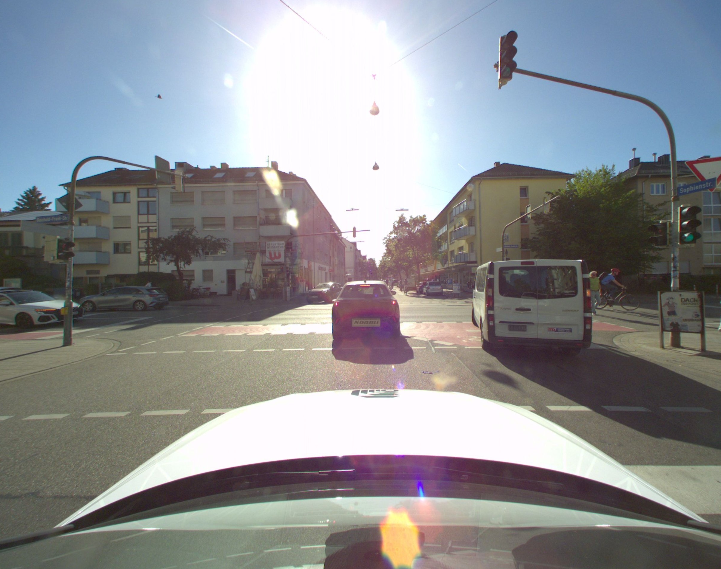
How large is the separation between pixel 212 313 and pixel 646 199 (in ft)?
135

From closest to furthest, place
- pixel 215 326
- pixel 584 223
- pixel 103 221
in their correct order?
pixel 215 326 → pixel 584 223 → pixel 103 221

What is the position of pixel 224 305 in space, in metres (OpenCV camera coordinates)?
(-9.96, 1.49, 21.74)

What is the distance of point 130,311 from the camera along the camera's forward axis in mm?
17902

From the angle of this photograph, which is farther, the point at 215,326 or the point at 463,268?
the point at 463,268

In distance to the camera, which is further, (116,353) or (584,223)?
(584,223)

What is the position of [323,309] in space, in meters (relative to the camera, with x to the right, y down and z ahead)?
(-1.93, 1.31, 15.64)

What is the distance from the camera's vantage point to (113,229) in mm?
32497

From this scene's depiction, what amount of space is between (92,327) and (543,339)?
15712 mm

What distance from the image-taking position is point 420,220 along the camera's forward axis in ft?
131

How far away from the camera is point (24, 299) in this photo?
13.2 metres

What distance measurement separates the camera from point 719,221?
29.1 meters

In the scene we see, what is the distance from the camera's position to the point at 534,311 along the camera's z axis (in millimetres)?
5361

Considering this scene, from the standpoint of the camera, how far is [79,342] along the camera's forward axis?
28.5 feet

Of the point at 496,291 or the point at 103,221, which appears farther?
the point at 103,221

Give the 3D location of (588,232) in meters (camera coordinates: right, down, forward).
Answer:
(19.73, -4.46, 24.14)

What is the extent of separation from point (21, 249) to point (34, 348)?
37356mm

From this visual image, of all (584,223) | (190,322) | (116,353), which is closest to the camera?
(116,353)

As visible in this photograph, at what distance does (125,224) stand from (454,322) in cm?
3740

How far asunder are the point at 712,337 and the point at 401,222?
3404 cm

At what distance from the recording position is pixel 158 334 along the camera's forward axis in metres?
9.67

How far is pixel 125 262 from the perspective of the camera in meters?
32.4

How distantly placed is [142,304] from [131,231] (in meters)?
20.7
